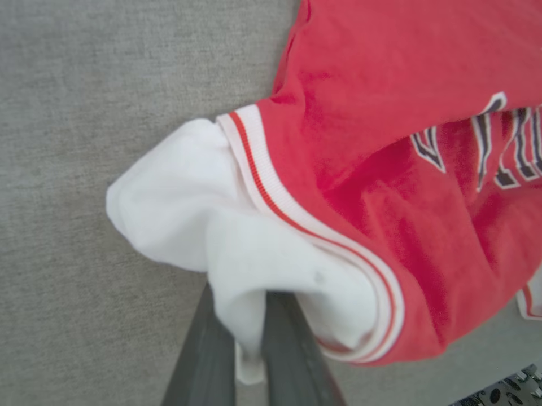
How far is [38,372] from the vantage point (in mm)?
101

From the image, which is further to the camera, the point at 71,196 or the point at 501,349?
the point at 501,349

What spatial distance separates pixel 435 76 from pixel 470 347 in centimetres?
16.5

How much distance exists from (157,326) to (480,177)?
0.173 metres

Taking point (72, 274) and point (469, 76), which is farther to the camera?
point (469, 76)

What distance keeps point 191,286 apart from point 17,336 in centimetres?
7.0

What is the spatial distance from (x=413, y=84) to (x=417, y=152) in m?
0.032

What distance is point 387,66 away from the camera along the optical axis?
0.129m

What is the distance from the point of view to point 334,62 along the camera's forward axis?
12.1 centimetres

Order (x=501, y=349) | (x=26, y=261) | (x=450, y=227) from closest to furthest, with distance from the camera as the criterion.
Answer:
(x=26, y=261) < (x=450, y=227) < (x=501, y=349)

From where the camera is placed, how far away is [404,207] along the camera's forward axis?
0.125m

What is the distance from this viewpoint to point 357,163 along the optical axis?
0.121m

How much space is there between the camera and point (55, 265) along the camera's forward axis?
9.9cm

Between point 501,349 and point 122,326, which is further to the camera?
point 501,349

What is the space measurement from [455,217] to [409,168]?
1.21 inches

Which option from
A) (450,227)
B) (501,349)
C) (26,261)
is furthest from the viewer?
(501,349)

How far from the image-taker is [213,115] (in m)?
0.113

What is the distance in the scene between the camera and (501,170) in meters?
0.159

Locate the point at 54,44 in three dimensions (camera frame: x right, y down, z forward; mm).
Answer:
(-84, -62, 96)

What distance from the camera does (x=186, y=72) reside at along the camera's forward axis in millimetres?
109

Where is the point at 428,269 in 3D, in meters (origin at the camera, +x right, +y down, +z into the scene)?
(0.069, 0.029, 0.125)

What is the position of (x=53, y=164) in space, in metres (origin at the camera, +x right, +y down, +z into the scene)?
(-0.082, -0.015, 0.097)
